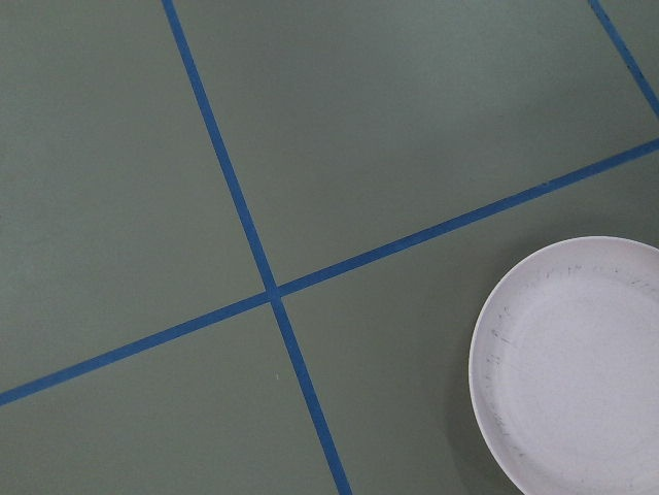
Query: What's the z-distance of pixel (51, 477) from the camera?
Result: 38.6 centimetres
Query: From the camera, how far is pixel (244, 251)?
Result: 42.5 centimetres
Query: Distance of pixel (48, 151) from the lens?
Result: 45.0 centimetres
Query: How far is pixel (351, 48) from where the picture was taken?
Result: 46.8 centimetres
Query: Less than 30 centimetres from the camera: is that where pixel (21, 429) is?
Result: No
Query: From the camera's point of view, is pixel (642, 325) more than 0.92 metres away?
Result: No
